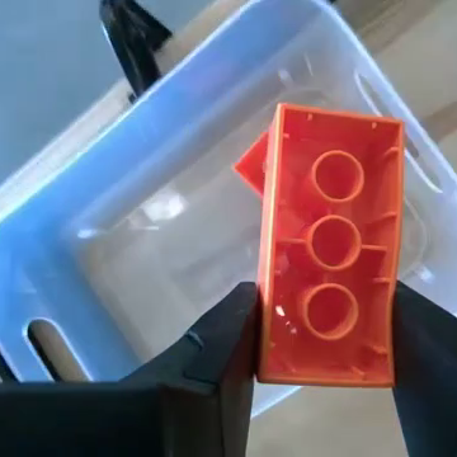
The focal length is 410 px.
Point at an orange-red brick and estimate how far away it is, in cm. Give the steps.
Position in the image: (333, 241)
Endpoints: (312, 385), (324, 111)
Size in the image = sqrt((324 - 312)^2 + (385 - 111)^2) = 274 px
Actual size ≈ 6.2 cm
Distance = focal length * actual size / size in the image = 410 * 6.2 / 274 = 9.3 cm
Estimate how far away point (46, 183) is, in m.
0.199
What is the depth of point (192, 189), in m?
0.242
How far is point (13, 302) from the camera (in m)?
0.211
